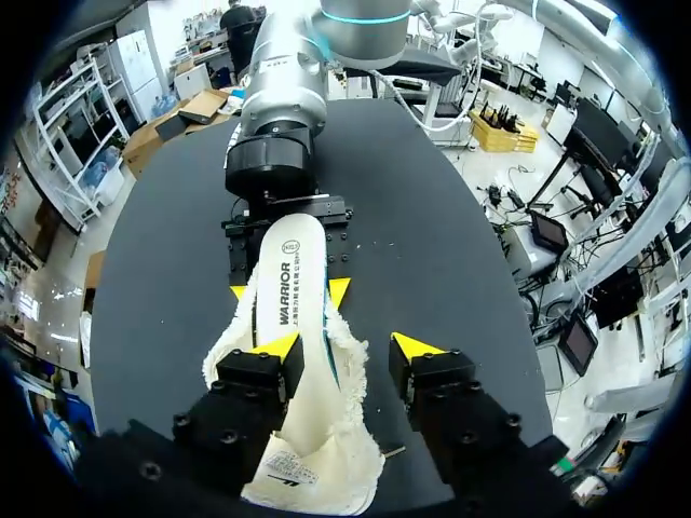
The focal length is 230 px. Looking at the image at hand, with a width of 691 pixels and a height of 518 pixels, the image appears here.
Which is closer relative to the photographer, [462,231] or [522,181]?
[462,231]

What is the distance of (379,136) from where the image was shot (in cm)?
37.8

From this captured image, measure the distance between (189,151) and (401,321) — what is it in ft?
1.764

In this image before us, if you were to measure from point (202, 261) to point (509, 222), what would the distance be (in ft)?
5.347

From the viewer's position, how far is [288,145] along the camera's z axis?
5.70 inches

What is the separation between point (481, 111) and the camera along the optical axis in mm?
1602

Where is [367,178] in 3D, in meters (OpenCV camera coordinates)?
(0.029, -0.107, 0.317)

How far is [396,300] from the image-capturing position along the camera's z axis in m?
0.229

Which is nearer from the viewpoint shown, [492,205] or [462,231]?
[462,231]

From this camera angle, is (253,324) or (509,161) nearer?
(253,324)

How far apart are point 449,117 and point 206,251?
173.3 cm

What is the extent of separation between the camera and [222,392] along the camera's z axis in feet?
0.200

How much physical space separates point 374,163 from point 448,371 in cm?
32.3

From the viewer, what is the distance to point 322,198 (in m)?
0.202

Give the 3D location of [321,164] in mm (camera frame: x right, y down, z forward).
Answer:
(-41, -137, 334)

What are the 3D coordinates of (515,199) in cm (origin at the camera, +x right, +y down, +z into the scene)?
(126.4, -40.6, 134.4)

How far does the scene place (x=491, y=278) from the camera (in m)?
0.239

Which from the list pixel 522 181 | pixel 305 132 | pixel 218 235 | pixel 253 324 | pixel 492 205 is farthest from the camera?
pixel 522 181

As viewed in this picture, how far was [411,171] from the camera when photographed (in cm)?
32.8

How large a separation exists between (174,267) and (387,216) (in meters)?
0.296

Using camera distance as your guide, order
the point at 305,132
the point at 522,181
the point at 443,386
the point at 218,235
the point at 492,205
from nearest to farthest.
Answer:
the point at 443,386, the point at 305,132, the point at 218,235, the point at 492,205, the point at 522,181

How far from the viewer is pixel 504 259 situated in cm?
25.2

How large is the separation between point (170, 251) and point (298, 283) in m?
0.237
